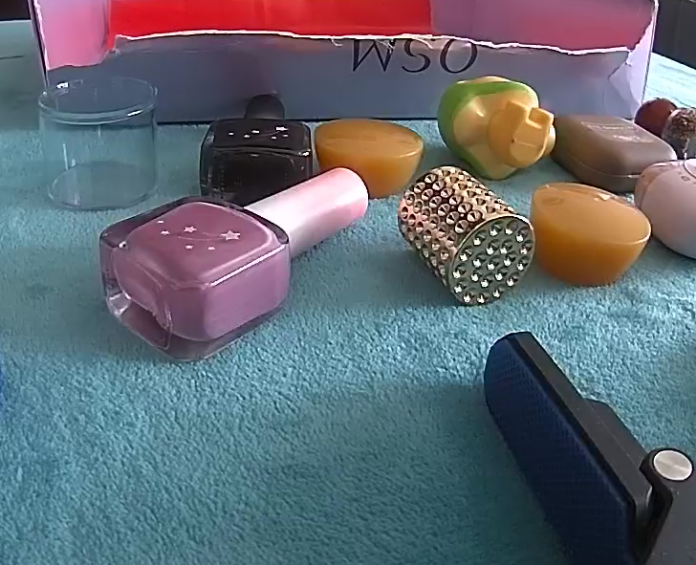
> What is the depth value of the spot at (264,473)?
9.8 centimetres
> Can you see whether the spot at (226,419) or the spot at (60,195) is farther from the camera?
the spot at (60,195)
> depth of the spot at (529,135)
19.8 centimetres
> is the spot at (262,338) closer than 30 centimetres to the camera
yes
